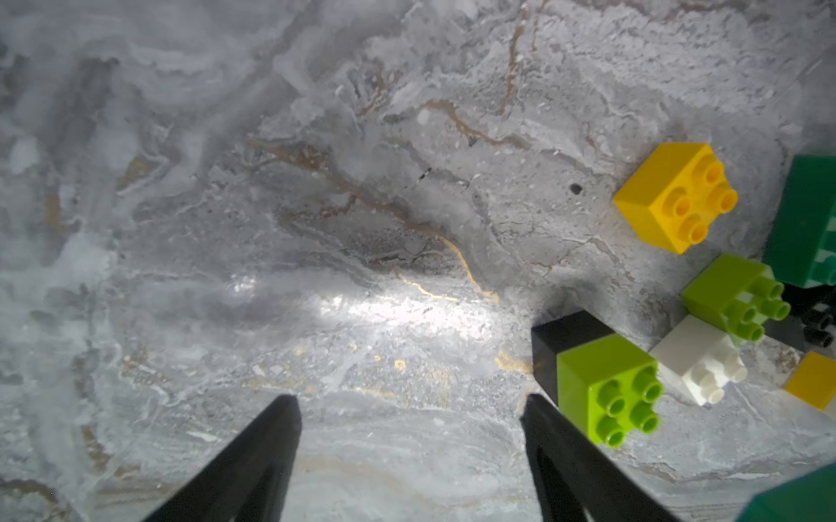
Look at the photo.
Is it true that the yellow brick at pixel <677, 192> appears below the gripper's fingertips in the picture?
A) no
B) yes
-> A)
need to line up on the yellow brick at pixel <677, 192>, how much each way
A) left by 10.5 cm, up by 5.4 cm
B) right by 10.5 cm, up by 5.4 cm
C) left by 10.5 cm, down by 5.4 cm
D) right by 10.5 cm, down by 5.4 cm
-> B)
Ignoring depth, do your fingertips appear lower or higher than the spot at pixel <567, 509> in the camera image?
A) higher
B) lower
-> A)
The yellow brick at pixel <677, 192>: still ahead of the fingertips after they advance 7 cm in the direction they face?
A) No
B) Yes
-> A)
